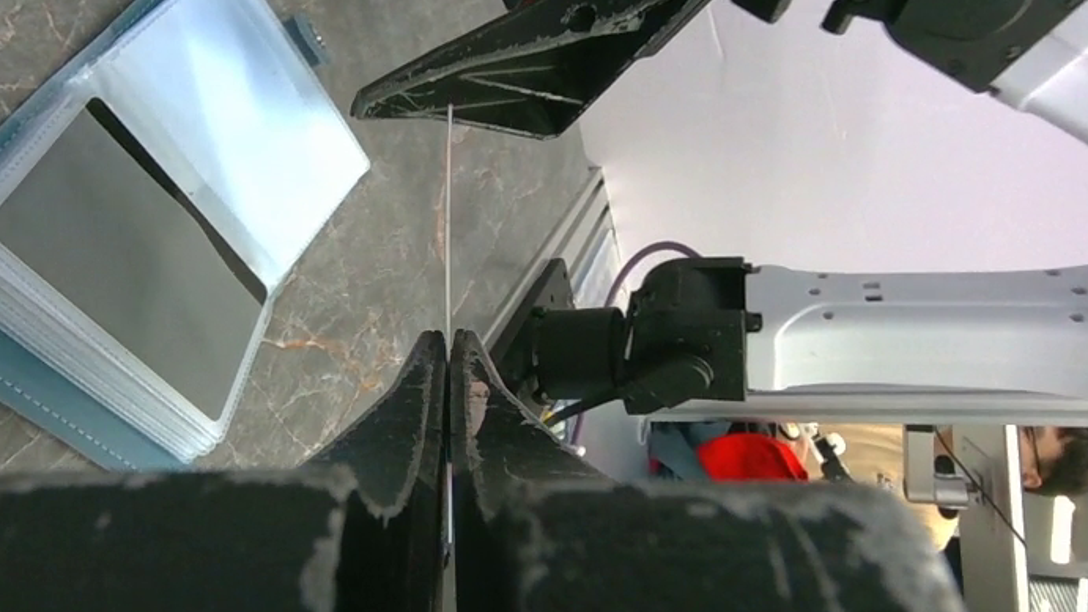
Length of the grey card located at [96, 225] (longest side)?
~8.3 centimetres.
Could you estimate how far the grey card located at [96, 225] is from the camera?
~17.6 centimetres.
